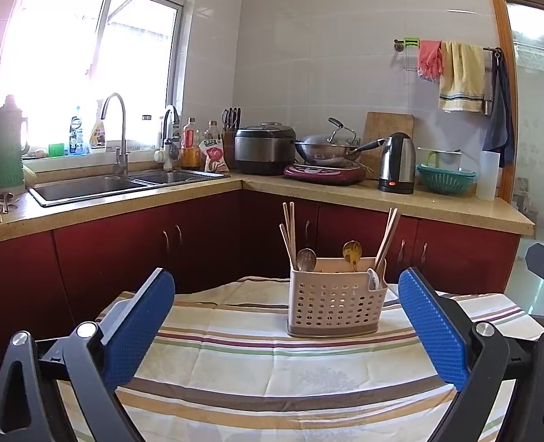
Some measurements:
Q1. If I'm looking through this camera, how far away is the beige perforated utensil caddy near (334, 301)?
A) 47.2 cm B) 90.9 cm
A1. A) 47.2 cm

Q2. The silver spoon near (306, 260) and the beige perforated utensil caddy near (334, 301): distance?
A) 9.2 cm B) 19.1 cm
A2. A) 9.2 cm

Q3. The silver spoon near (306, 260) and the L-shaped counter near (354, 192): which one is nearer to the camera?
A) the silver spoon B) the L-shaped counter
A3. A) the silver spoon

